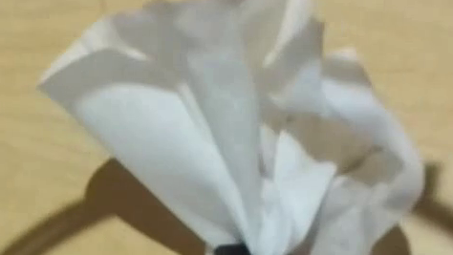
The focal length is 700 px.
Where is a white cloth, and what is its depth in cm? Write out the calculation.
Pixel: (248, 126)
Opposite edges: (141, 10), (381, 236)
Size in pixels = sqrt((381 - 141)**2 + (236 - 10)**2) = 330 px
Real size ~ 7.6 cm
Distance = focal length * real size / size in pixels = 700 * 7.6 / 330 = 16.1 cm
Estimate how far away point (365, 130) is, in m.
0.157
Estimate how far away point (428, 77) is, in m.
0.183
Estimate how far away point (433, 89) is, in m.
0.181
